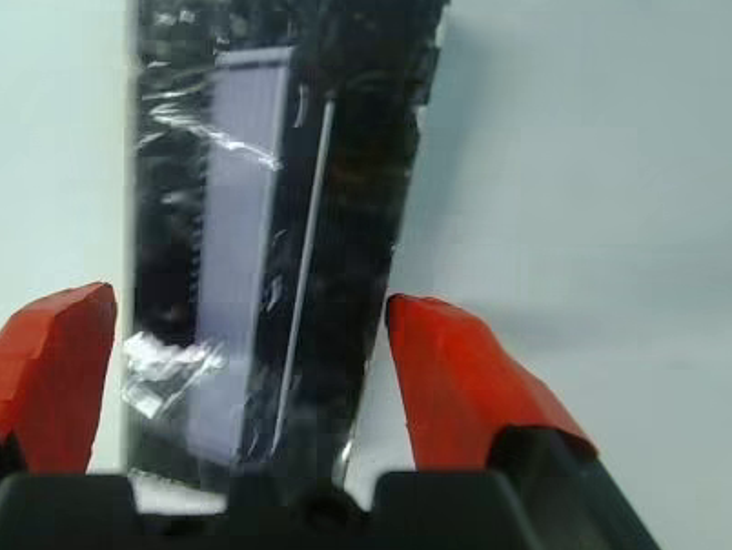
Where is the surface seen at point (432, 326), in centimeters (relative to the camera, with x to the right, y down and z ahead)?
(1.2, 1.0, 10.7)

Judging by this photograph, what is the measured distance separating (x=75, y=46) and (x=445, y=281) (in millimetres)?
110

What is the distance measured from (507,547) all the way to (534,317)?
106mm

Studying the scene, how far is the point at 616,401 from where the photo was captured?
15.9 centimetres

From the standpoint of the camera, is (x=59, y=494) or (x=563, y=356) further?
(x=563, y=356)

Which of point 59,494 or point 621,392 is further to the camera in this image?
point 621,392

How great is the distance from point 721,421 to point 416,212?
9.8 cm

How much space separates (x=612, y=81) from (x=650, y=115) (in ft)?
0.038

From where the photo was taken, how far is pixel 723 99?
140mm

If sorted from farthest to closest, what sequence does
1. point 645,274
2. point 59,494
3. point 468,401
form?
point 645,274 > point 468,401 > point 59,494

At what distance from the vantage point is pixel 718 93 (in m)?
0.139

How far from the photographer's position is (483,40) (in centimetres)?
13.5

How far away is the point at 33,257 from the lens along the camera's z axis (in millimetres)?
148

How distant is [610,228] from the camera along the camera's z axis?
147 mm

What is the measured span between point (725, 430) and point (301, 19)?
14.8 cm

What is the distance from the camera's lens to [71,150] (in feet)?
0.459

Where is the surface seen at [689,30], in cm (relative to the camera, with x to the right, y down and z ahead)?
(6.5, -5.0, 13.6)

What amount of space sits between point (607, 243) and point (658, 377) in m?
0.040

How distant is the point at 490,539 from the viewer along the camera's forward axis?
5.3 cm

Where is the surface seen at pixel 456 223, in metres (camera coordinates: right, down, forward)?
(0.022, -0.012, 0.146)

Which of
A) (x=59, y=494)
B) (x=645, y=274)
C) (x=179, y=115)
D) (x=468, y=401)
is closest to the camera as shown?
(x=59, y=494)

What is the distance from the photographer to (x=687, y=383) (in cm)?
15.8

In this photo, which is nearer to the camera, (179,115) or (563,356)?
(179,115)
